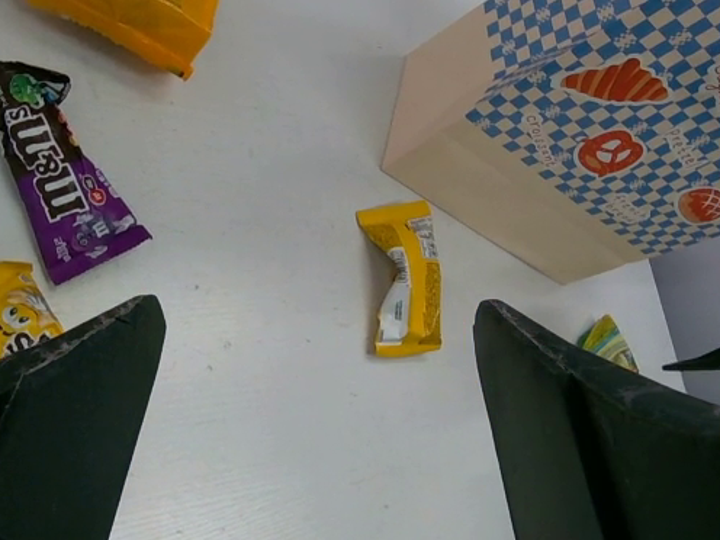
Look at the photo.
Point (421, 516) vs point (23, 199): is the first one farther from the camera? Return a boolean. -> True
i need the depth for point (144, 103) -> 396 millimeters.
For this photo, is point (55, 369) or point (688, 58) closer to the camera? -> Point (55, 369).
